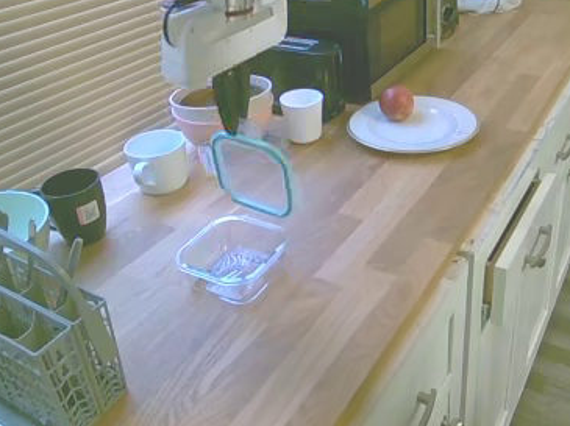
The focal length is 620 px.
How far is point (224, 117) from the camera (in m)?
0.795
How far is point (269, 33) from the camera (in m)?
0.789
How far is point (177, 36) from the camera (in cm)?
66.1
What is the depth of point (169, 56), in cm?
67.4
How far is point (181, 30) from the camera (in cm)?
65.7
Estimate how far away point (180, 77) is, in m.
0.676
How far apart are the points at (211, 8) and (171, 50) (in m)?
0.068
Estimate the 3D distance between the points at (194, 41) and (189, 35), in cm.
1.1
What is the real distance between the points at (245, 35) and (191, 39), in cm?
9.6
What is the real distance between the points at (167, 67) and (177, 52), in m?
0.025
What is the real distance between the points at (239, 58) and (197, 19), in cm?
9.4
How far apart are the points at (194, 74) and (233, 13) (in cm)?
8.5
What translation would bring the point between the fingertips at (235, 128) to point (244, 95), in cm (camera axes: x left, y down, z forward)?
-1.5, -4.2, -2.0
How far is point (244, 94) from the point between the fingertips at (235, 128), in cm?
5.0
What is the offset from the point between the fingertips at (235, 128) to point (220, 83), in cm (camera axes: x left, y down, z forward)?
1.0, -5.5, -5.0
